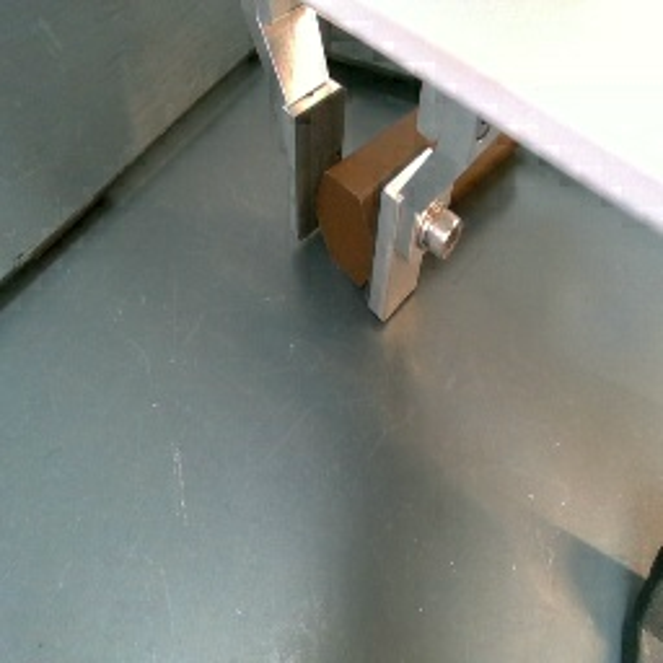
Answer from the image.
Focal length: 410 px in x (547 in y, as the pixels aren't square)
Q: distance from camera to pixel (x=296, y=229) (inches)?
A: 6.2 inches.
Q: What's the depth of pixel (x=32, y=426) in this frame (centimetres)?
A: 12.5 centimetres.
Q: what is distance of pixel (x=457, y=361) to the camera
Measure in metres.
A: 0.133 metres.
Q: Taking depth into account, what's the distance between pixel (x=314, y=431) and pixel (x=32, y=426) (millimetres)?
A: 88 millimetres.
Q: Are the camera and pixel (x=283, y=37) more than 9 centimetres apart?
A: Yes.
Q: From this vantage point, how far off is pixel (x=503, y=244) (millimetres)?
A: 158 millimetres.
